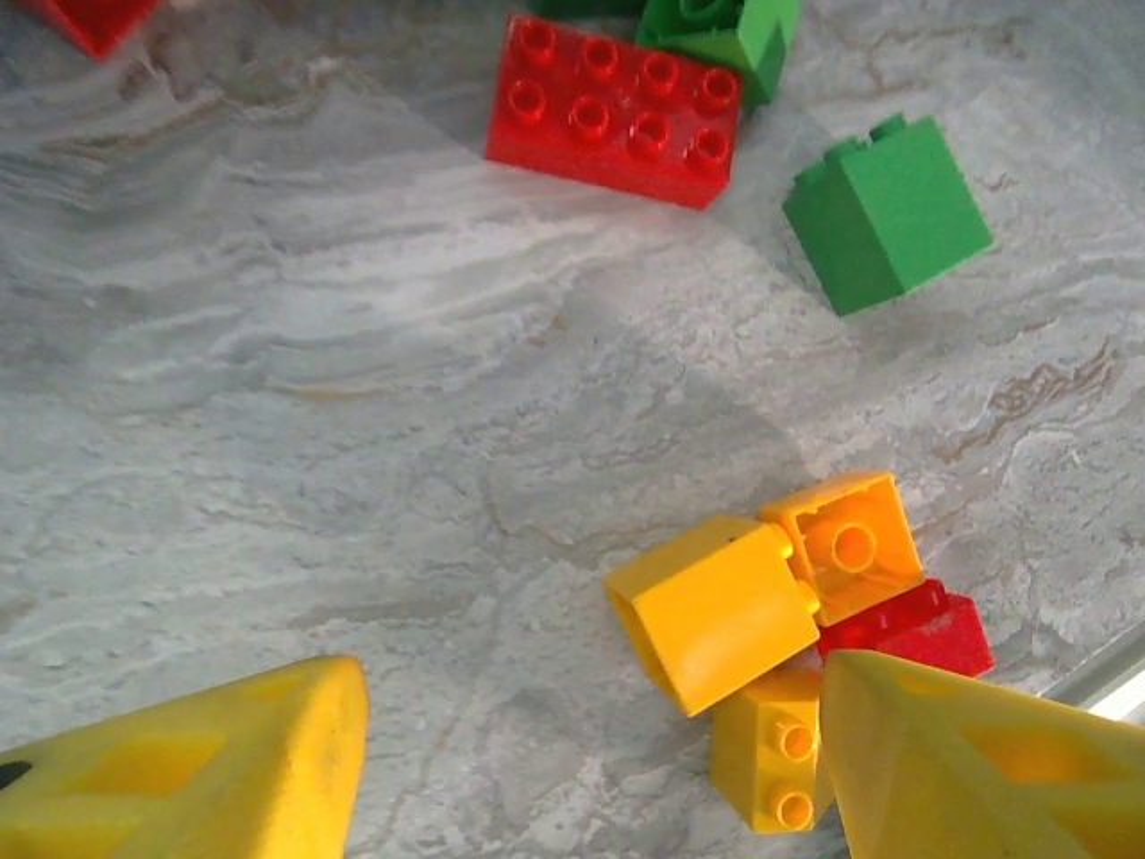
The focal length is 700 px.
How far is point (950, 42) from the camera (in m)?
0.222
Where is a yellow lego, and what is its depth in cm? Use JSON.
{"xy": [712, 609], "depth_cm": 16.4}
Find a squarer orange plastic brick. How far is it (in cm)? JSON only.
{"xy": [848, 532], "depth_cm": 18.6}
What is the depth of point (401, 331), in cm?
18.5
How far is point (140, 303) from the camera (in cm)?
17.2
